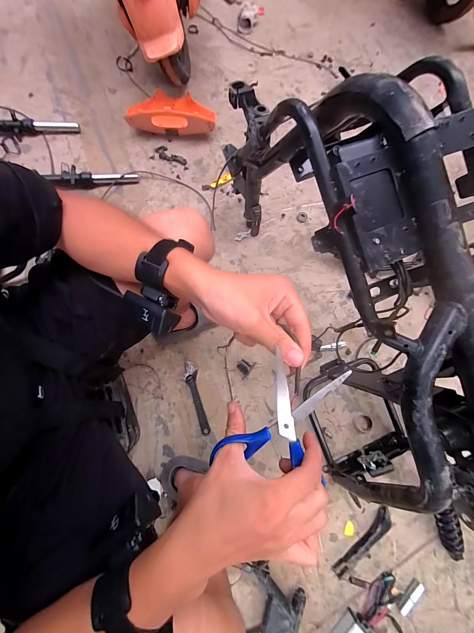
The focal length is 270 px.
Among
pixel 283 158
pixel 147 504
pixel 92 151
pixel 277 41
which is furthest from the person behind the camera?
pixel 277 41

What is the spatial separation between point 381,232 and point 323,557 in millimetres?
782

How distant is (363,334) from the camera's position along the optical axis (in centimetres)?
81.8

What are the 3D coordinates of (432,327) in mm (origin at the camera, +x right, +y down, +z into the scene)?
(217, 10, 318)

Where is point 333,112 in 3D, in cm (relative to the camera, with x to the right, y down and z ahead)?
(12.5, -27.3, 35.1)

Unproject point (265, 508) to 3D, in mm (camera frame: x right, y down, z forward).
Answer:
(20, 153, 225)

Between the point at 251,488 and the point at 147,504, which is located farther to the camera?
the point at 147,504

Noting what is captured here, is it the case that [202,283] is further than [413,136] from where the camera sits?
No

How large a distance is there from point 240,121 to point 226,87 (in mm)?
183

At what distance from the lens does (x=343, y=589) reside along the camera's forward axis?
2.212 ft

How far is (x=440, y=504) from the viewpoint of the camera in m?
0.342

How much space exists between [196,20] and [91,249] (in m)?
1.311

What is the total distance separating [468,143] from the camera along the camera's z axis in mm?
313

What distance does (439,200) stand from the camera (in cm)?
28.7

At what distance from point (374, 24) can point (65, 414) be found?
181.3 centimetres

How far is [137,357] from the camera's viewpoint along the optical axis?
0.735 metres

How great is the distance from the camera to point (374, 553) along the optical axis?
0.704 meters

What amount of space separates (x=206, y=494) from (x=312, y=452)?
0.102 metres

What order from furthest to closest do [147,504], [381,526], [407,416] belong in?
[381,526] → [407,416] → [147,504]

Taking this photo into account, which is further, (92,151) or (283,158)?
(92,151)

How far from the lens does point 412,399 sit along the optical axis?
31.5 cm

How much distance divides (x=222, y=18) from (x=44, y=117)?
83.8 centimetres

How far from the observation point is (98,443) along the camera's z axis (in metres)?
0.410
